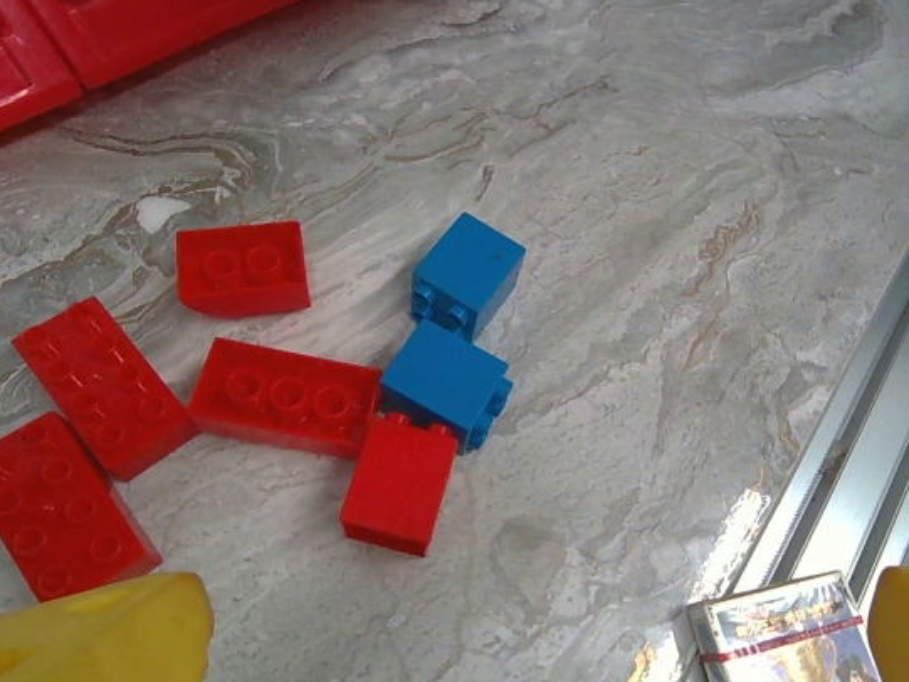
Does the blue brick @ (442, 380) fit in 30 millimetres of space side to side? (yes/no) no
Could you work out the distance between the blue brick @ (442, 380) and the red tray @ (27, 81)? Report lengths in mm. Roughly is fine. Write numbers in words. two hundred twelve millimetres
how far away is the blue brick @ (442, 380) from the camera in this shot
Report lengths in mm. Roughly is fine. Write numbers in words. two hundred forty-six millimetres
